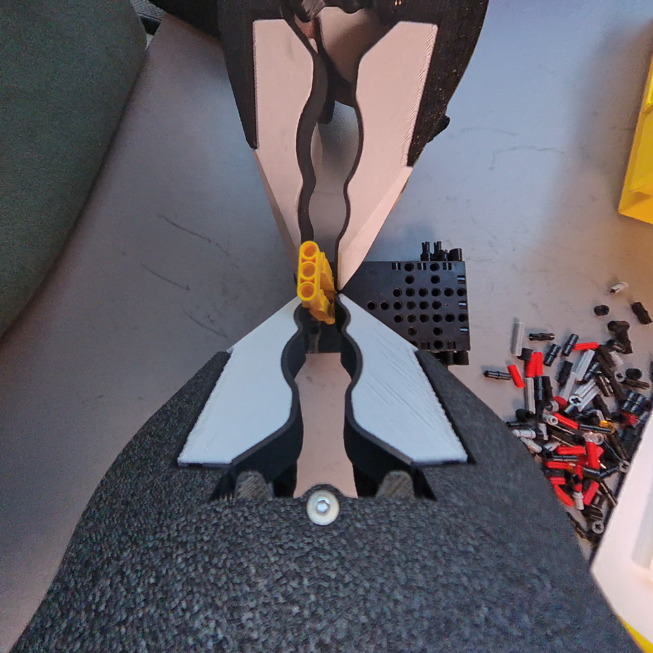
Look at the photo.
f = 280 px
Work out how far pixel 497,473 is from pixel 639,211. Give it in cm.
25.9cm
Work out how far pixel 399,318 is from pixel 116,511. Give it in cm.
15.4cm
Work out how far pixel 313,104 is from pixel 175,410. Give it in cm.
12.6cm
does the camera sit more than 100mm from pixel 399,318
yep
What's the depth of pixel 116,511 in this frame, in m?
0.055m
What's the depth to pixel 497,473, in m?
0.062m
